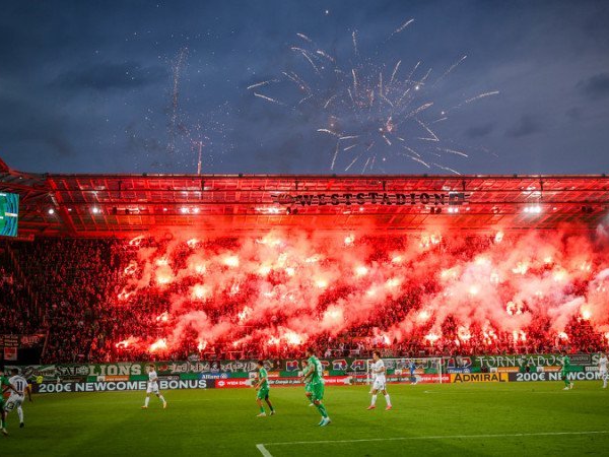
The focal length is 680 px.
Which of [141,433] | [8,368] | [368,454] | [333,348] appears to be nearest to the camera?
[368,454]

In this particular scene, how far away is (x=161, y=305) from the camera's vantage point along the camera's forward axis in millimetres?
53676

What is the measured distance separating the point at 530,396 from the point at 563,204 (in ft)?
87.7

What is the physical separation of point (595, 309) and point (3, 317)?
44966 mm

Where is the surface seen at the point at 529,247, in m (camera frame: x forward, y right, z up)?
(58.70, 19.82, -1.66)

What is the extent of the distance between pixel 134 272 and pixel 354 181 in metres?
20.5

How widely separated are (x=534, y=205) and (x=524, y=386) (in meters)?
17.2

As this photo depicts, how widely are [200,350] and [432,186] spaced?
21076mm

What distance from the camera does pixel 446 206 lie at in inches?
2017

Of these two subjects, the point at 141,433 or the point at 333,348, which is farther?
the point at 333,348

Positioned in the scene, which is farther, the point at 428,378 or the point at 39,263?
the point at 39,263

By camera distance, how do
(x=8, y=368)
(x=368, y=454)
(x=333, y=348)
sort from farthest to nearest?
(x=333, y=348), (x=8, y=368), (x=368, y=454)

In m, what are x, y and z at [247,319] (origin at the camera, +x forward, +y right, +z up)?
(54.62, -4.60, -7.31)

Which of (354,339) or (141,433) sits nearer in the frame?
(141,433)

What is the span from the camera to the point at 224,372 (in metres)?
45.4

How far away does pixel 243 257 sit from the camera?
58153mm

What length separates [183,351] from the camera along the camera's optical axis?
4959 centimetres

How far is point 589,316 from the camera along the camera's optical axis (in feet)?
175

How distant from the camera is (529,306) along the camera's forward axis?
5500cm

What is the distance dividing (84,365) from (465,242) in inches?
1298

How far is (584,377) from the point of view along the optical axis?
144 feet

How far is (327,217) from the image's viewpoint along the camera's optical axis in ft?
181

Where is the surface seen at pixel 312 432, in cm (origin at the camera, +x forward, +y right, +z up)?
(1677, 19, -505)
